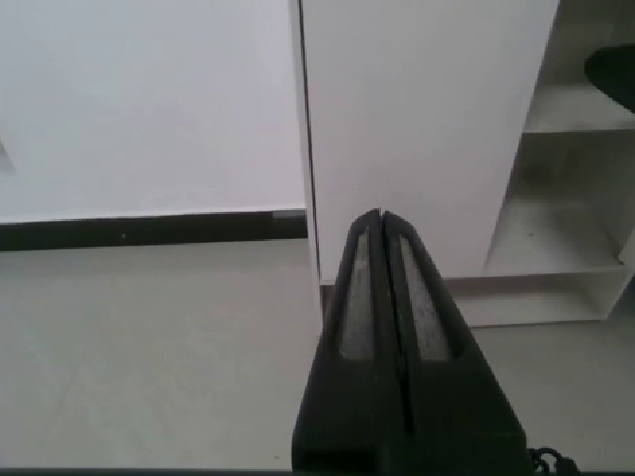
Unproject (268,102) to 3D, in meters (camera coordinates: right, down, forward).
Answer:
(-0.089, -0.247, 0.809)

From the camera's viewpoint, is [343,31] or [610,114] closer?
[343,31]

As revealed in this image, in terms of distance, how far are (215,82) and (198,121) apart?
0.275 ft

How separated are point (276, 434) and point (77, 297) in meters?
0.505

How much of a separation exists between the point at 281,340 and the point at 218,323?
0.129 metres

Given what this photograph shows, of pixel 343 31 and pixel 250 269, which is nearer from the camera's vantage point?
pixel 343 31

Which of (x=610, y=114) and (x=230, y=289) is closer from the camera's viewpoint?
(x=610, y=114)

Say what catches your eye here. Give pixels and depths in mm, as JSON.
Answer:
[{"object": "cabinet", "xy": [428, 119], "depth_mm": 530}]

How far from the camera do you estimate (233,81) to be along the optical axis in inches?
30.90

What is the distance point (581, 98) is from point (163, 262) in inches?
33.33

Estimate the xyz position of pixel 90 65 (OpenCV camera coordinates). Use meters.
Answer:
(-0.385, -0.294, 0.768)

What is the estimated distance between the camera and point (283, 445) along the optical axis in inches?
26.55

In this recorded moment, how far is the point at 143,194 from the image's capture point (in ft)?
3.036

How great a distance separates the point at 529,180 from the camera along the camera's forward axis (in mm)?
881

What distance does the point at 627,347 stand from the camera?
30.79 inches

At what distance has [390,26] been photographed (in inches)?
18.18

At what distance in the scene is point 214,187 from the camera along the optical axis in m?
0.921

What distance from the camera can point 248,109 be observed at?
818mm
